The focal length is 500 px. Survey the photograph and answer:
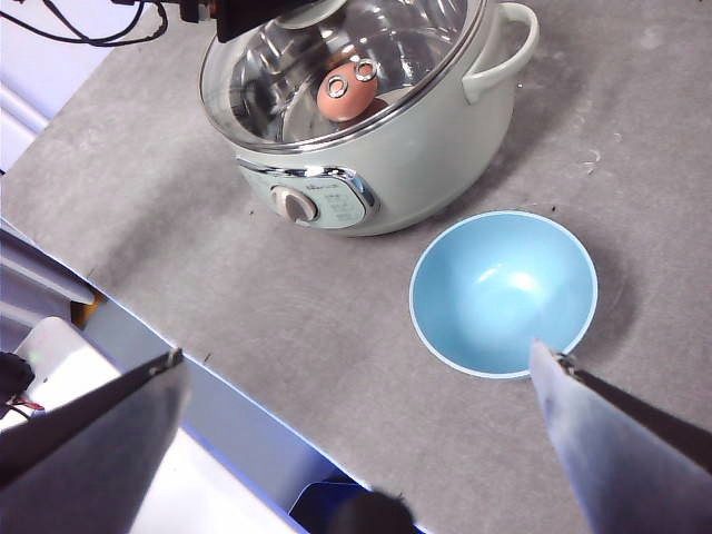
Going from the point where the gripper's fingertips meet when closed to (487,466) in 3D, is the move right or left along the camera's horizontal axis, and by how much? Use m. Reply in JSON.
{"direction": "right", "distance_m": 0.082}

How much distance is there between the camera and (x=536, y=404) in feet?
1.124

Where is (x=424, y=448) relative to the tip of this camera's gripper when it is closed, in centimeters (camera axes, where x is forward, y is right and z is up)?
(22.2, 4.2, -10.4)

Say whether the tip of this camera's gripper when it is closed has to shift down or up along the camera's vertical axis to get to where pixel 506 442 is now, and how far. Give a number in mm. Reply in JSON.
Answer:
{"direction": "down", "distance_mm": 93}

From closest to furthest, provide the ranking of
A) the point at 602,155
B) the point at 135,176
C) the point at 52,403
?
the point at 602,155 < the point at 52,403 < the point at 135,176

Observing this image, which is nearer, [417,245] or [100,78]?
[417,245]

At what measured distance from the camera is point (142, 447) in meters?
0.104

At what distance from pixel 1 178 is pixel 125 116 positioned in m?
0.231

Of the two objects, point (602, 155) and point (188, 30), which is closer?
point (602, 155)

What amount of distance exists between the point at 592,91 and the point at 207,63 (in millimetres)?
335

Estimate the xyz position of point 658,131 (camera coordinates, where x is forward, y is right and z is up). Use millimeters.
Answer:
(400, 233, 106)

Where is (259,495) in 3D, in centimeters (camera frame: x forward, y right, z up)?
(40.9, -8.5, -18.7)

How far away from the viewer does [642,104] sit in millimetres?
417

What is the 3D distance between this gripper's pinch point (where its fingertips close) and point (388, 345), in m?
0.273

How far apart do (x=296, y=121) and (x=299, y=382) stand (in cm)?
25.1

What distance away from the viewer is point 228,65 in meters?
0.444

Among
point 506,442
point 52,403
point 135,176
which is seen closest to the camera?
point 506,442

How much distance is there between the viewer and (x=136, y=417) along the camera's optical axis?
10.1 cm

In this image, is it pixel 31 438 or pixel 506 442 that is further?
pixel 506 442

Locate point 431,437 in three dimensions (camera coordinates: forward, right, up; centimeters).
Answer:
(35.8, 4.7, -12.3)

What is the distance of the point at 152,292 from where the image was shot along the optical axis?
0.528 meters

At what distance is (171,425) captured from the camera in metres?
0.117

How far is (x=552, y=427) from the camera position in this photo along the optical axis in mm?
120

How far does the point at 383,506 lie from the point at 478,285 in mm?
316

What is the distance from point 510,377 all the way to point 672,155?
23.0 cm

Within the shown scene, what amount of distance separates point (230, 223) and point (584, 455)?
0.475 m

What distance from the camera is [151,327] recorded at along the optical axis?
50.5 cm
